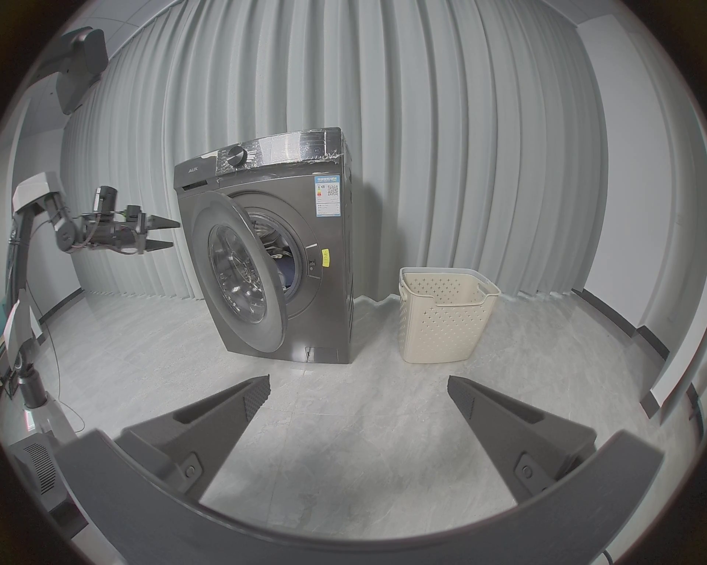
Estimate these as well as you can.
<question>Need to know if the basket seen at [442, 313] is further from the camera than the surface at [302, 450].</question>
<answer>yep</answer>
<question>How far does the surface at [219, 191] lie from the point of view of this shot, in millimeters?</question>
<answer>about 479 millimeters</answer>
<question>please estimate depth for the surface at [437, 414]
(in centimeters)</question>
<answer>about 55.6 centimeters</answer>
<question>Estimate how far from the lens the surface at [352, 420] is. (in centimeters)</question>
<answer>about 55.9 centimeters</answer>
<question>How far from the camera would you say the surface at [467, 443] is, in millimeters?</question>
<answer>about 441 millimeters</answer>
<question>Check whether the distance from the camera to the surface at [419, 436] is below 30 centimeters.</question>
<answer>nope</answer>
